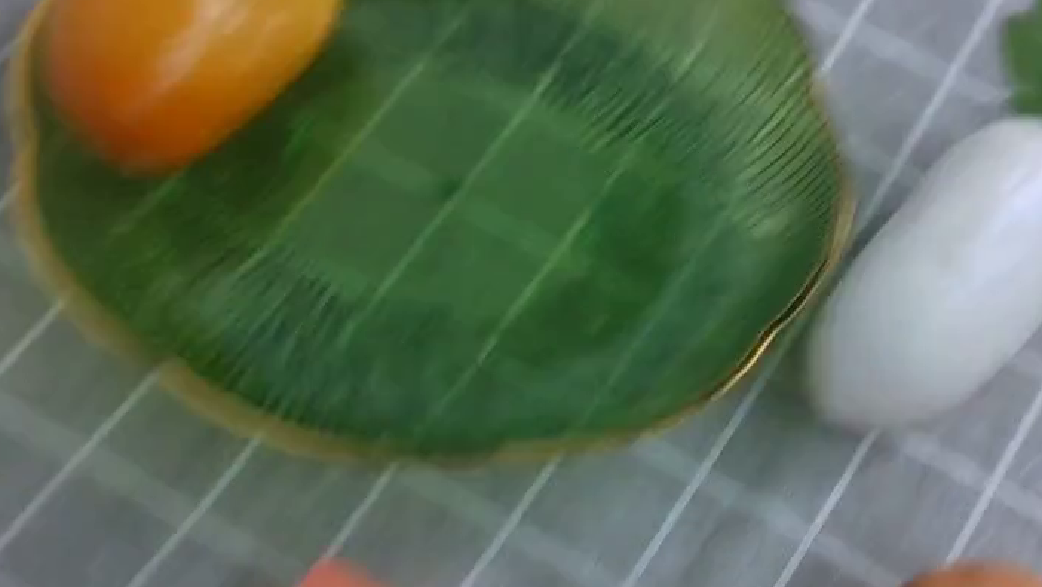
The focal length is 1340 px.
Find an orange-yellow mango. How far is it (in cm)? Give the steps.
Position in the image: (187, 34)
Edges: (42, 57), (313, 57)
Apparent size = 313 - 42 = 271 px
Real size ≈ 8.3 cm
Distance from the camera = focal length × real size / apparent size = 1340 × 8.3 / 271 = 41.0 cm
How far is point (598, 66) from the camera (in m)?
0.485
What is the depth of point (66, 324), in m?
0.429
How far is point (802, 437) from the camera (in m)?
0.427
